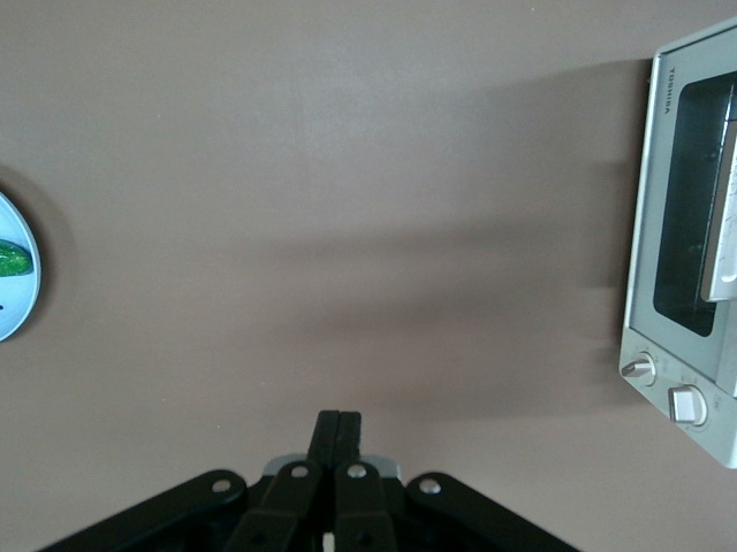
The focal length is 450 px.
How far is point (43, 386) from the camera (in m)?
0.570
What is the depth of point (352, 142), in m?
0.496
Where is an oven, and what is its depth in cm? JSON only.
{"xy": [720, 334], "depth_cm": 37.0}
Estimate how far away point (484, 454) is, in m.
0.596
